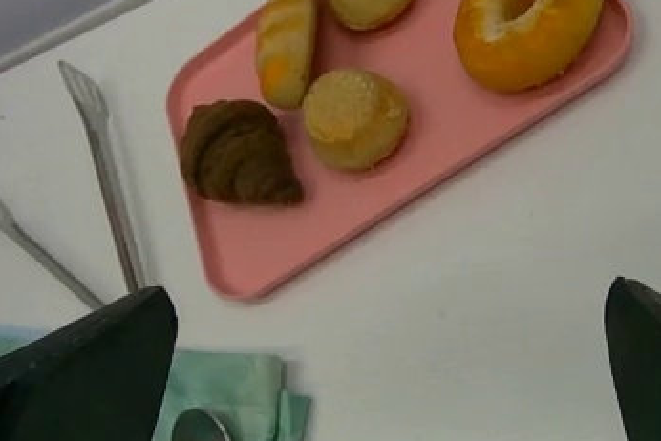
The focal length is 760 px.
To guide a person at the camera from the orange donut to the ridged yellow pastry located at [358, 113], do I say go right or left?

Left.

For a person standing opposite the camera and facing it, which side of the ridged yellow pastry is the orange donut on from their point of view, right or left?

Left.

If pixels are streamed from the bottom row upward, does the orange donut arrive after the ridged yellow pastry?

Yes.

